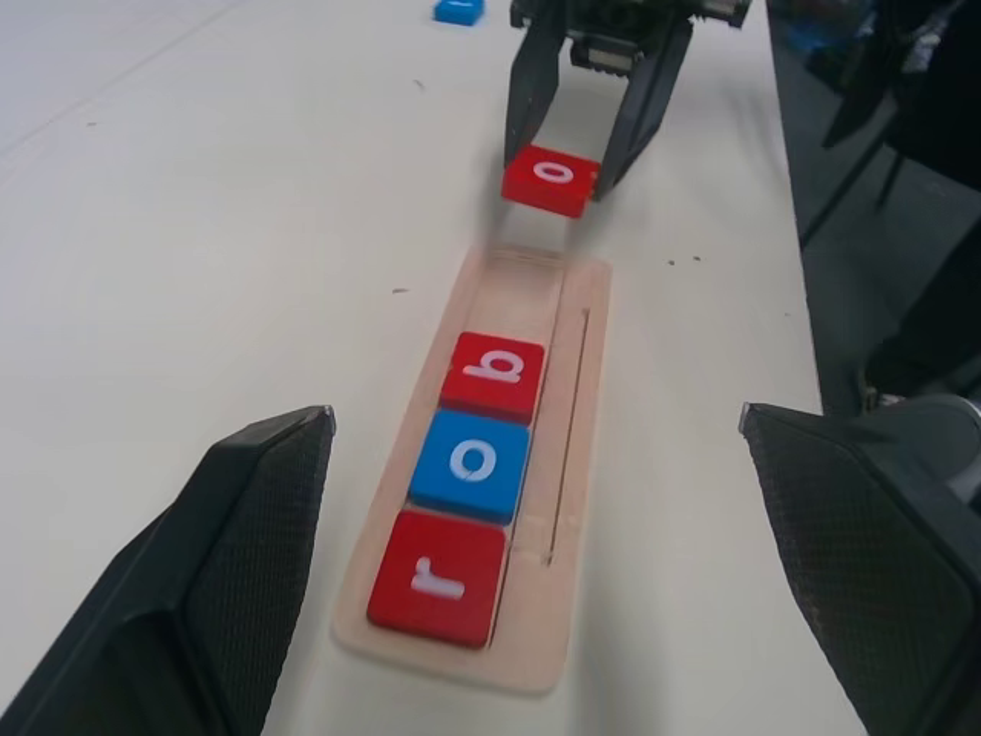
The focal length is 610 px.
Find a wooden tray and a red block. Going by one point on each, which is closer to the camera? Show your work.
Wooden tray: at (543, 298), depth ≈ 23.8 cm
Red block: at (495, 371), depth ≈ 20.1 cm
Comparison: 20.1 < 23.8
Closer to the camera: red block
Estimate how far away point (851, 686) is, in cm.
7.4
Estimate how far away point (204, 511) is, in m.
0.067
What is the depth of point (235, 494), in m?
0.069
